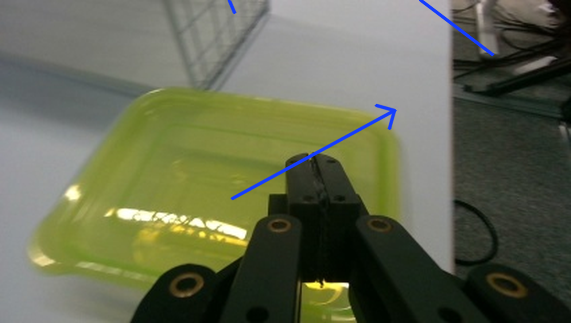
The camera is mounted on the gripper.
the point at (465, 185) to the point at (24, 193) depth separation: 71.1 cm.
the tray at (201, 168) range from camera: 20.0 cm.
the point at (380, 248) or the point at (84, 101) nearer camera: The point at (380, 248).
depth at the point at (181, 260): 16.6 cm.
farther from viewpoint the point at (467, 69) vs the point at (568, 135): The point at (467, 69).
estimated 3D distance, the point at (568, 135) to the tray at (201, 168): 133.6 cm.
